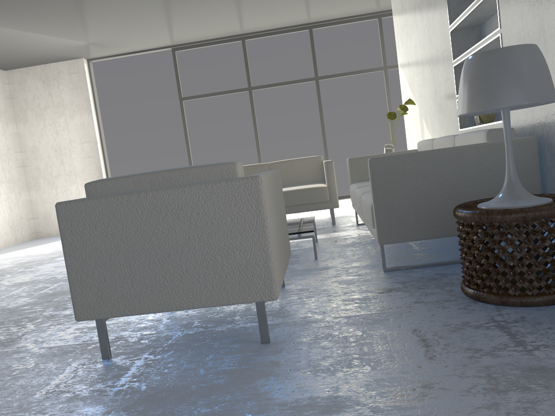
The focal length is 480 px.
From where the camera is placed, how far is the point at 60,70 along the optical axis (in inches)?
273

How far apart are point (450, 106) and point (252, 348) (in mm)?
2854

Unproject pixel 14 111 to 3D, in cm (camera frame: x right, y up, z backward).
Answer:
(-386, 142, -705)

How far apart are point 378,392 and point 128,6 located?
5035 mm

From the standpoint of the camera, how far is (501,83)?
5.57 feet

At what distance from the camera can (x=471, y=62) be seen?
179 cm

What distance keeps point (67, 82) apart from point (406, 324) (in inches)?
263

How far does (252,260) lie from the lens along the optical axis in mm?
1659

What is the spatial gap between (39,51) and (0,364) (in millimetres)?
5540

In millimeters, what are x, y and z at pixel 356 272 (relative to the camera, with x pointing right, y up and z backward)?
(417, -343, -2543)

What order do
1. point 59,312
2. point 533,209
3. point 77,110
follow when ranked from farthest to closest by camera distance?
point 77,110 > point 59,312 > point 533,209

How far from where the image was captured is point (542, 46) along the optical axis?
2188mm

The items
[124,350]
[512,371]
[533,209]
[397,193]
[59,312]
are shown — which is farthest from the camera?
[59,312]

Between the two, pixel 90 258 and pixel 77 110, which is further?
pixel 77 110

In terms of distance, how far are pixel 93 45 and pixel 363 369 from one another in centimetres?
622

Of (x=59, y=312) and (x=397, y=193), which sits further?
(x=59, y=312)

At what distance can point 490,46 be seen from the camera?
2.99 meters

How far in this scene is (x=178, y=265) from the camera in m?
1.68

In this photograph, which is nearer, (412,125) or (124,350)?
(124,350)

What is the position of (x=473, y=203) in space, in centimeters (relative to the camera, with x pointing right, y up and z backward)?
(83, 2, -204)

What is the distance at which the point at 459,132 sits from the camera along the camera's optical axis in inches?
143

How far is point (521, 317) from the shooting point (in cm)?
162

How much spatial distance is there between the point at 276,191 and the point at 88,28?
4685 mm
